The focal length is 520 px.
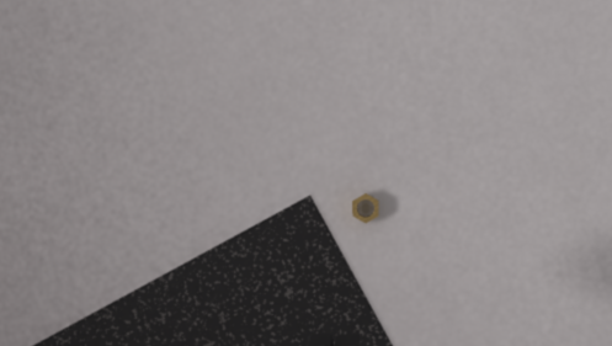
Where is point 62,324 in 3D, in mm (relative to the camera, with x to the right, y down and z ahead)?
(-91, 58, 208)

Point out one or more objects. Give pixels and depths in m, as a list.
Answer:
- nut [361, 217]: 0.188 m

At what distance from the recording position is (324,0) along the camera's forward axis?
198 millimetres

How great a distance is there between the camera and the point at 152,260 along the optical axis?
0.669ft

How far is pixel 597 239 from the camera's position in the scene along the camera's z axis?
18.1 cm

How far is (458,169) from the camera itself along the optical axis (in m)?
0.19

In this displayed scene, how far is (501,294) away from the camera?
18.5cm

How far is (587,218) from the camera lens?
182 millimetres

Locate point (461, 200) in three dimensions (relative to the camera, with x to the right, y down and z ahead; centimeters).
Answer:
(5.8, 1.0, 18.8)

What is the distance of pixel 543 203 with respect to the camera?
7.25 inches

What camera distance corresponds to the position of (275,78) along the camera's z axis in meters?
0.20
